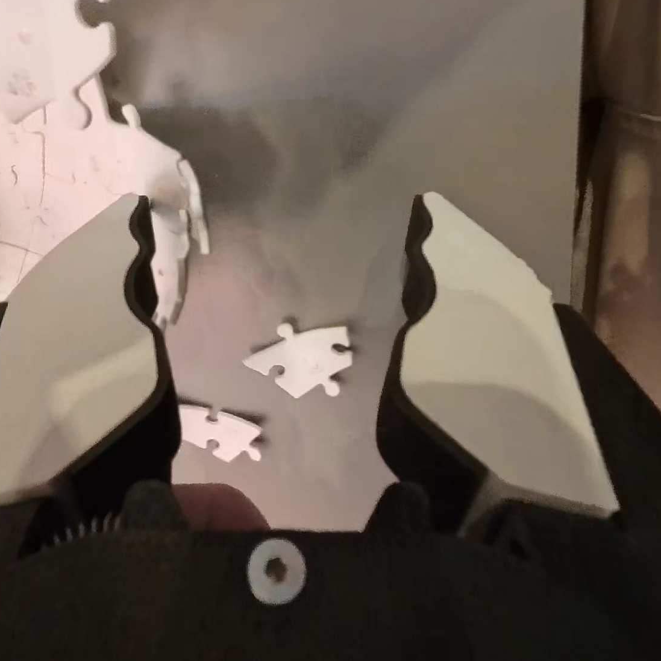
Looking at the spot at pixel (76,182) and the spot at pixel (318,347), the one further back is the spot at pixel (318,347).
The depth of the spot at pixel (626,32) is 13 centimeters.
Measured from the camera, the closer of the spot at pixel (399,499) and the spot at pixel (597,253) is the spot at pixel (399,499).
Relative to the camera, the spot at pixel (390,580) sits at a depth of 6 centimeters.
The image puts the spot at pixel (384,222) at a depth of 15 centimeters.
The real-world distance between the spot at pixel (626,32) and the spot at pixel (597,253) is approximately 7 centimeters.
